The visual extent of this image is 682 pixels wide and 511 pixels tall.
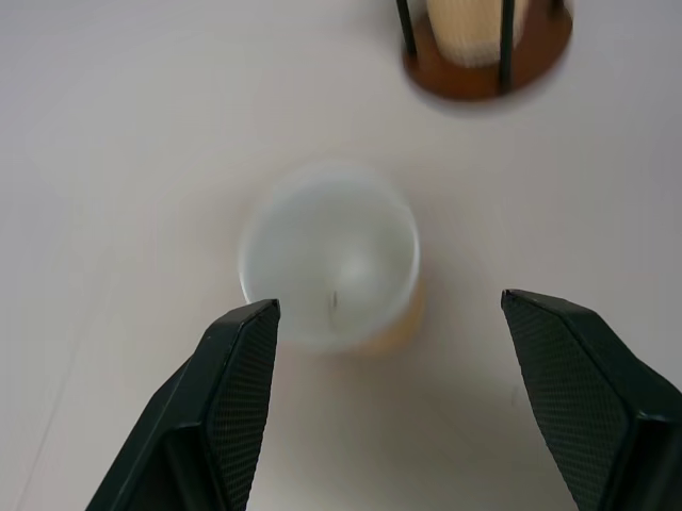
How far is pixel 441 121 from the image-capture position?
0.873 ft

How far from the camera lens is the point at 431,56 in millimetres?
278

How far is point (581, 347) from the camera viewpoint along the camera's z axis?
2.77 inches

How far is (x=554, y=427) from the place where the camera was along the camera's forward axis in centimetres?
7.9

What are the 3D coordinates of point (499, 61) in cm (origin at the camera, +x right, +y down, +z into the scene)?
(9.7, -12.1, 25.5)

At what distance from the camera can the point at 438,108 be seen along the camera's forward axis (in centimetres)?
27.0

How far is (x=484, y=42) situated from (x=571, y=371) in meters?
0.234

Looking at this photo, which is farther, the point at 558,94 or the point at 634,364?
the point at 558,94

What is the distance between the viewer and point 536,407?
8.8cm

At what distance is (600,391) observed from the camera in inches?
2.56

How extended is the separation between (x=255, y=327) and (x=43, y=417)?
0.997 ft

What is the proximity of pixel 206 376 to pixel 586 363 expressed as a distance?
0.204 feet

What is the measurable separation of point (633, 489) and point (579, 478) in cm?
1.1

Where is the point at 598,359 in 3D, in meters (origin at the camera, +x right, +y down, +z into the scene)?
(0.042, 0.017, 0.067)

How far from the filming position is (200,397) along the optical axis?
0.208ft

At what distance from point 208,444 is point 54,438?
0.304 m

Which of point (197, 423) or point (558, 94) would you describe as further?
point (558, 94)

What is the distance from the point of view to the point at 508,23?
8.88 inches

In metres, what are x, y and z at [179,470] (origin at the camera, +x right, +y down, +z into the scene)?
(-0.023, 0.031, 0.060)

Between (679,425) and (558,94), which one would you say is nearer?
(679,425)

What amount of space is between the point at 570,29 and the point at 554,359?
257mm
